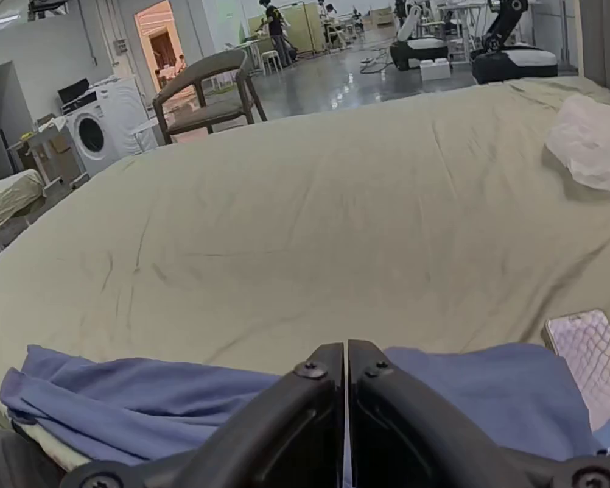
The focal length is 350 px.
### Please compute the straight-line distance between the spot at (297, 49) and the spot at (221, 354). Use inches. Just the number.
305.9

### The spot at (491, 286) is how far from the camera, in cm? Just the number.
35.7

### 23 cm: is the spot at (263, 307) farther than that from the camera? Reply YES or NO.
YES.

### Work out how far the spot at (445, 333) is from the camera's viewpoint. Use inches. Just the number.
13.0

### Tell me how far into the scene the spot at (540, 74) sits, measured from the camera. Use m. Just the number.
1.973

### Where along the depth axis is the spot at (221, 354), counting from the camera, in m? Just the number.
0.392

